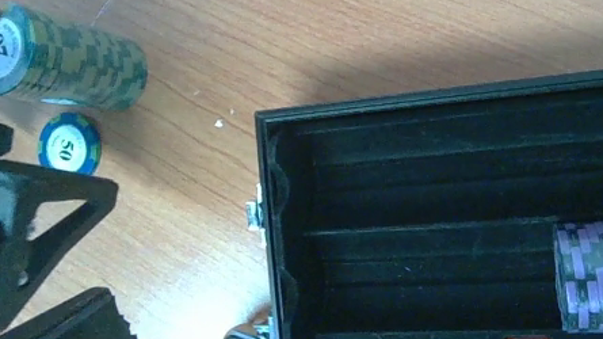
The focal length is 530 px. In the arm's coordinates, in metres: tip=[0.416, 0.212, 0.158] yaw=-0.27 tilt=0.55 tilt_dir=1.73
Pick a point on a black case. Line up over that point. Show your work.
Black case: pixel (412, 209)
Going straight down, the gripper lands at: (455, 227)
Offset right in the picture ≈ -0.020 m
Offset up in the picture ≈ 0.005 m
Picture right, in the arm's axes = (cos(yaw), sin(yaw)) = (cos(-0.27), sin(-0.27)) = (0.964, -0.267)
Picture up, in the arm's axes = (-sin(yaw), cos(yaw)) = (0.267, 0.964)
Move = offset right * picture right + offset up * picture up = -0.020 * (0.964, -0.267) + 0.005 * (0.267, 0.964) = (-0.018, 0.010) m
Target = tip + move = (0.416, 0.212) + (-0.018, 0.010) = (0.398, 0.222) m
Distance to move = sqrt((-0.018)^2 + 0.010^2) = 0.021 m
Lined up to begin with (within 0.02 m)? 0.021 >= 0.02, so no
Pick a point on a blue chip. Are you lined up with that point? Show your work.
Blue chip: pixel (68, 148)
Going straight down, the gripper lands at: (455, 227)
Offset right in the picture ≈ -0.210 m
Offset up in the picture ≈ 0.031 m
Picture right, in the arm's axes = (cos(yaw), sin(yaw)) = (cos(-0.27), sin(-0.27)) = (0.964, -0.267)
Picture up, in the arm's axes = (-sin(yaw), cos(yaw)) = (0.267, 0.964)
Move = offset right * picture right + offset up * picture up = -0.210 * (0.964, -0.267) + 0.031 * (0.267, 0.964) = (-0.194, 0.086) m
Target = tip + move = (0.416, 0.212) + (-0.194, 0.086) = (0.222, 0.298) m
Distance to move = sqrt((-0.194)^2 + 0.086^2) = 0.212 m
Lined up (within 0.02 m)? 0.212 >= 0.02, so no
